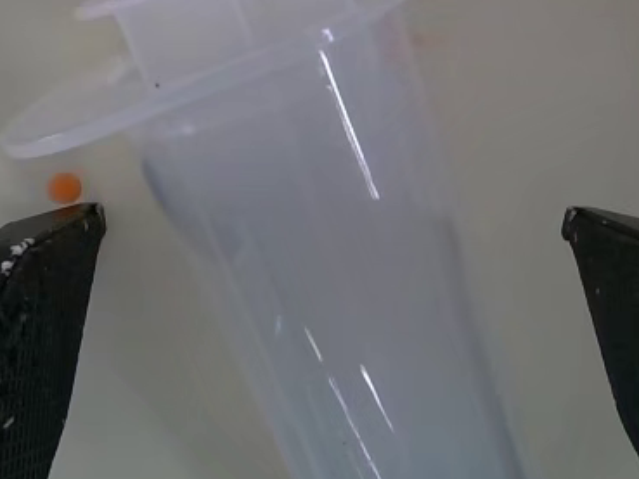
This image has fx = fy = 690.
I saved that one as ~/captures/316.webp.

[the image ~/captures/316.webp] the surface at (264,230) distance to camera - 92 millimeters.
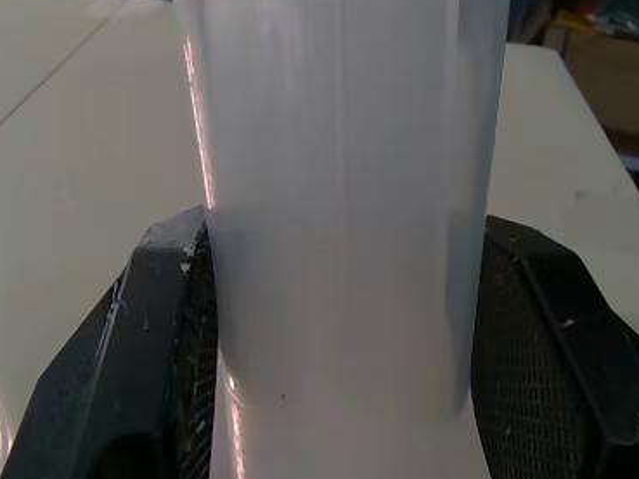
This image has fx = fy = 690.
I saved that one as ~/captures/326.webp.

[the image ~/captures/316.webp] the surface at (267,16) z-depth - 79 millimeters.
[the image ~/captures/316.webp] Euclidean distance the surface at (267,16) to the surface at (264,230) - 29 millimeters.
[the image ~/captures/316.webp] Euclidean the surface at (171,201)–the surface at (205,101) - 18 millimeters.
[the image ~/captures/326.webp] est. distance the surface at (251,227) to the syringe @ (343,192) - 12 millimeters.
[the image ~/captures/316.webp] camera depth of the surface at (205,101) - 86 millimeters.
